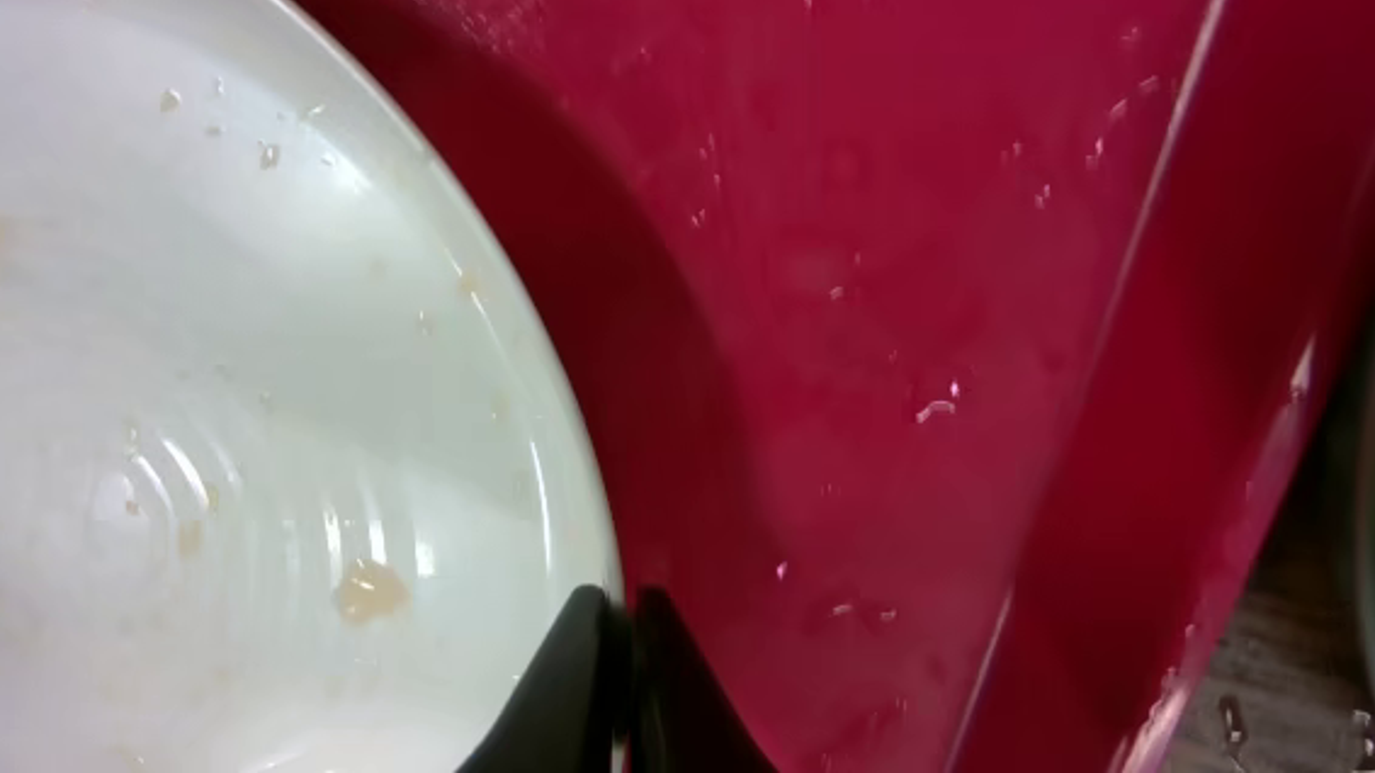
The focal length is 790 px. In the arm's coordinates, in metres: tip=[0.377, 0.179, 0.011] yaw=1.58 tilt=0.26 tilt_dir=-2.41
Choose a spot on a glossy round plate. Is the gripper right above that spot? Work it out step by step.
Glossy round plate: at (229, 521)
Spot straight below the gripper: (640, 551)
Gap right in the image ≈ -0.060 m
Gap up in the image ≈ 0.002 m
Image right, in the arm's axes = (cos(yaw), sin(yaw)) = (cos(1.58), sin(1.58)) = (-0.009, 1.000)
Image up, in the arm's axes = (-sin(yaw), cos(yaw)) = (-1.000, -0.009)
Move = gap right · image right + gap up · image up = -0.060 · (-0.009, 1.000) + 0.002 · (-1.000, -0.009) = (-0.001, -0.060) m
Goal = tip + move = (0.377, 0.179) + (-0.001, -0.060) = (0.376, 0.119) m
Length of the move = √((-0.001)² + (-0.060)²) = 0.060 m
Lined up (within 0.02 m)? 0.060 ≥ 0.02, so no
